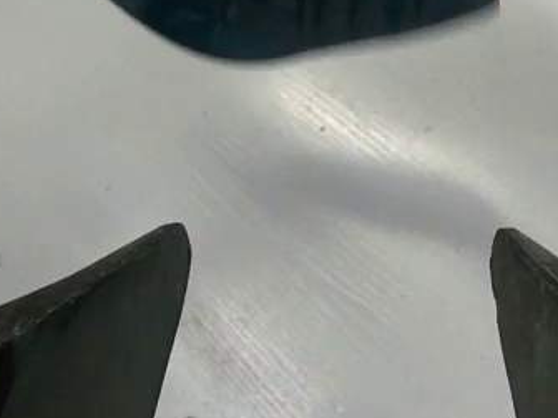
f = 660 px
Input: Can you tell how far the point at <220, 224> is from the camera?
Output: 39.4cm
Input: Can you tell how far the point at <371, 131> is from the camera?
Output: 37.6cm
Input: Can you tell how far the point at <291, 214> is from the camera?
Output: 38.1cm
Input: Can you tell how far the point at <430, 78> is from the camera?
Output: 37.2cm
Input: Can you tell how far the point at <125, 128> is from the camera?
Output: 43.1cm
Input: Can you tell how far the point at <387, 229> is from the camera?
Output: 36.1cm
